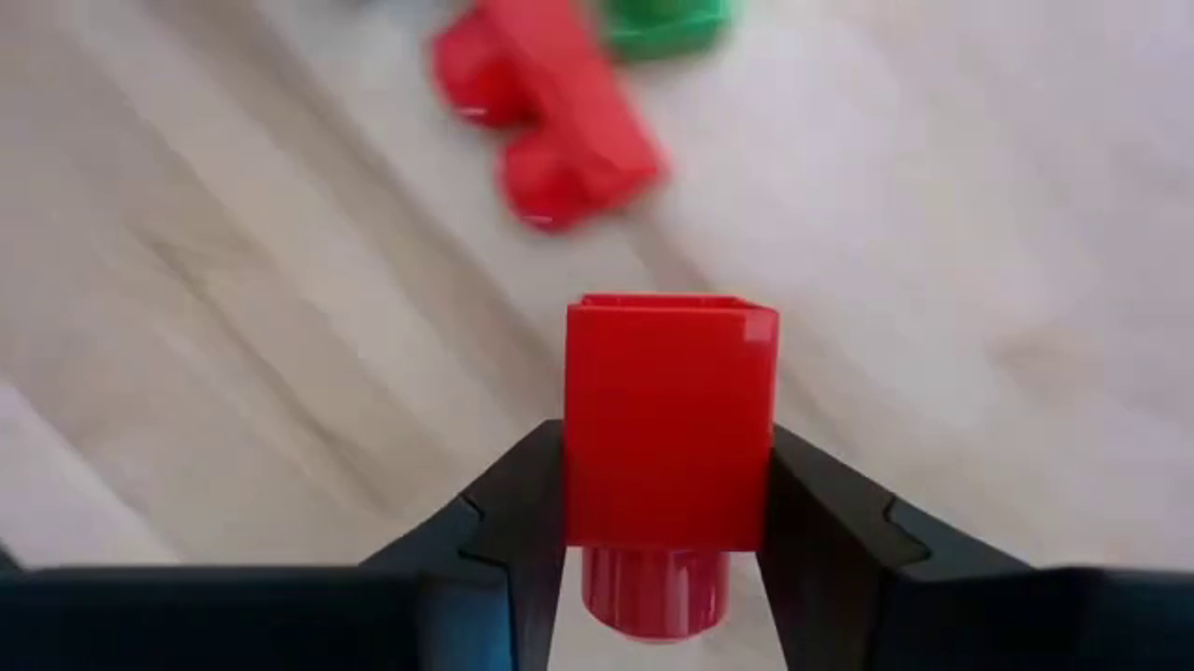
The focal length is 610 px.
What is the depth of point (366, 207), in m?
0.174
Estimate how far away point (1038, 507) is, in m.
0.174
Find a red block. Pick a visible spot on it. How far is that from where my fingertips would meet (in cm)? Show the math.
Where the fingertips would meet: at (658, 440), depth ≈ 10.9 cm
Red block: at (668, 375), depth ≈ 8.8 cm
Ahead = object depth − fingertip depth = 8.8 − 10.9 = -2.1 cm
Right of the fingertips ≈ -0.1 cm
Down from the fingertips ≈ -1.3 cm
Distance = √(ahead² + right² + down²) = √((-2.1)² + (-0.1)² + (-1.3)²) = 2.5 cm
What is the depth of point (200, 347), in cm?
18.3
